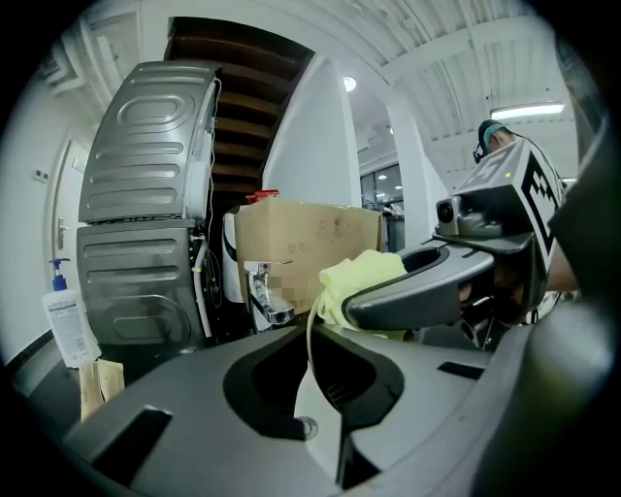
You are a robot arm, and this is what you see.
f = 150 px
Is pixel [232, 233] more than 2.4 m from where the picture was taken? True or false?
False.
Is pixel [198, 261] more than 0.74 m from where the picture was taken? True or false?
False.
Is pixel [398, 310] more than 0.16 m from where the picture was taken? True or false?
False.
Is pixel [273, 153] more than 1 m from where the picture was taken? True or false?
True.
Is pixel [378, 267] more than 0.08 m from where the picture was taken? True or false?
True.
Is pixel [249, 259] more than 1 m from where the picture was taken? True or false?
False.
